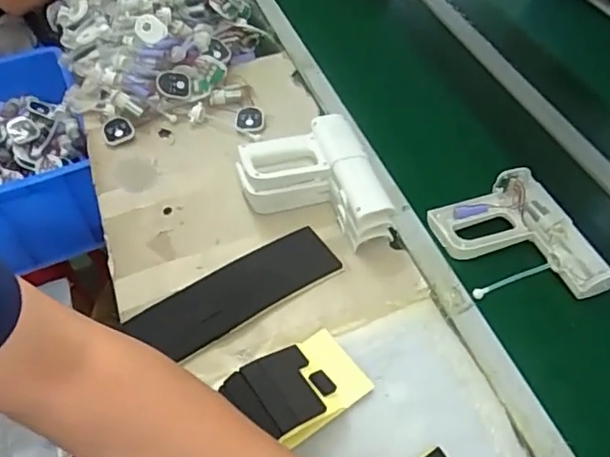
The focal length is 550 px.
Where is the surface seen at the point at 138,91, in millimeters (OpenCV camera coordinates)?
(-295, -244, 1002)

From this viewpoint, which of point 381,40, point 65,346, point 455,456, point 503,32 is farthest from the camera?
point 503,32

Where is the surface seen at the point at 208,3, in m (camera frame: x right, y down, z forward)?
(-0.189, -0.440, 1.096)

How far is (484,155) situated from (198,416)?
3.797ft

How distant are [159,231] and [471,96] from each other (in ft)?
2.554

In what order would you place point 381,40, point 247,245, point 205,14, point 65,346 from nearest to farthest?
point 65,346
point 247,245
point 205,14
point 381,40

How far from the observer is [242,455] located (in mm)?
382

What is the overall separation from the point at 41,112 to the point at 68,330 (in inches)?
37.62

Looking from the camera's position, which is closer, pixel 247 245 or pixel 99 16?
pixel 247 245

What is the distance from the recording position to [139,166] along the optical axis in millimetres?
939

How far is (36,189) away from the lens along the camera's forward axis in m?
1.002

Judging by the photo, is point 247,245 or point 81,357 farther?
point 247,245

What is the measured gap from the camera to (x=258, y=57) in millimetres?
1106

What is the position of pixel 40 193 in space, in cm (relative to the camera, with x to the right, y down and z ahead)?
(-46.5, -6.3, 100.2)

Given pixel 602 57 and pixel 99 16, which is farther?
pixel 602 57

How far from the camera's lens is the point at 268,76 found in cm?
106.6

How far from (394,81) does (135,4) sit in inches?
23.53

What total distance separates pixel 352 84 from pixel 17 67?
75.5 centimetres

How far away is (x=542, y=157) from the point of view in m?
1.260

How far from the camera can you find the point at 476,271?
2.590 feet

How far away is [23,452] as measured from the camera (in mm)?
1560

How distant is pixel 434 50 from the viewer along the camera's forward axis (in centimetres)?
116.3

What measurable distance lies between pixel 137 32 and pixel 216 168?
311 millimetres
